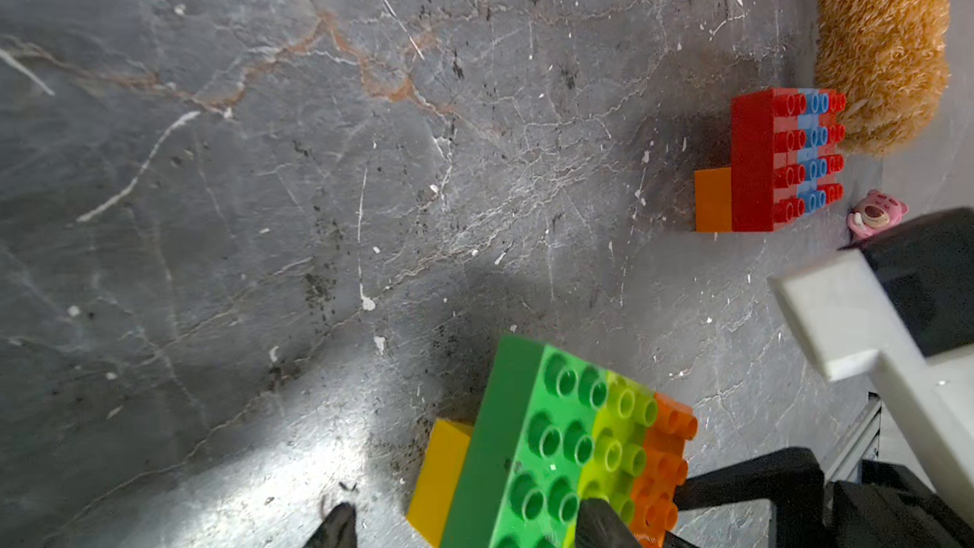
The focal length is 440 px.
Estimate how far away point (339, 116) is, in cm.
12.2
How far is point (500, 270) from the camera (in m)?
0.162
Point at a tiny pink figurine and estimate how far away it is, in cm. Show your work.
Location: (875, 215)
Edges: (847, 225), (899, 200)
Span in pixels = sqrt((899 - 847)^2 + (225 - 200)^2) = 58 px
True span: about 5.4 cm
Depth = focal length * true span / span in pixels = 440 * 5.4 / 58 = 41.0 cm
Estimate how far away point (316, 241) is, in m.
0.121
